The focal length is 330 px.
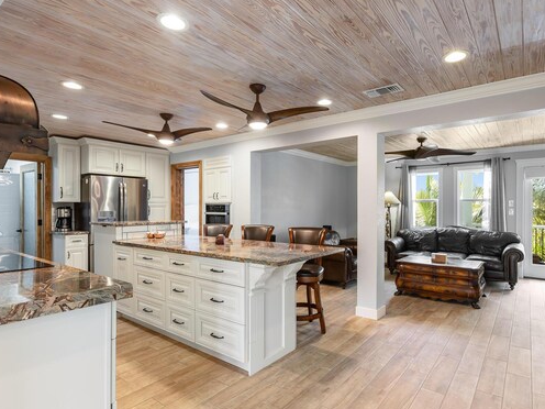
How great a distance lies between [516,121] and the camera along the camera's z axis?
4.16m

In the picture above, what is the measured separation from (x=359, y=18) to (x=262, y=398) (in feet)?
8.47

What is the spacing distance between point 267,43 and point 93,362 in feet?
7.17

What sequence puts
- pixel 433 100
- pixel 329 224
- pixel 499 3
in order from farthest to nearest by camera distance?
pixel 329 224 → pixel 433 100 → pixel 499 3

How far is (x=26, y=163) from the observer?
21.0 ft

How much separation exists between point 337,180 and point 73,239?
5651 millimetres

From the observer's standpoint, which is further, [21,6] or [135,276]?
[135,276]

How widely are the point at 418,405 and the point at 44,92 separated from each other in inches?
174

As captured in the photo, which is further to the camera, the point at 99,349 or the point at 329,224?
the point at 329,224

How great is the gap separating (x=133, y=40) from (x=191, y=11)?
0.63m

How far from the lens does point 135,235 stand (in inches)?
172

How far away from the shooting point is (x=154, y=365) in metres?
2.74

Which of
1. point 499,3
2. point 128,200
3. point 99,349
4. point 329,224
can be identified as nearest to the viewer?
point 99,349

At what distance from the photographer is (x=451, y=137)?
17.1 feet

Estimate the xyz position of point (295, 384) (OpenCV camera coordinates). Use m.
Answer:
(0.17, 1.32, 2.37)

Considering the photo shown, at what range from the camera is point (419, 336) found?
3.15 meters

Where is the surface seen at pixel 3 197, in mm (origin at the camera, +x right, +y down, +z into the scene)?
(-4931, -125, 6537)

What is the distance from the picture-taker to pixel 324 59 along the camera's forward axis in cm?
264

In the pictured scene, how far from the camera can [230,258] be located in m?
2.52

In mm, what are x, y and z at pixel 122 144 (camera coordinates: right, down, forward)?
(-2611, -1051, 6053)

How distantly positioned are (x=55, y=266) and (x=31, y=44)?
69.3 inches

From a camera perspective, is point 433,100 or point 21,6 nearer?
point 21,6

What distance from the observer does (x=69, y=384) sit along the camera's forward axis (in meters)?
1.31
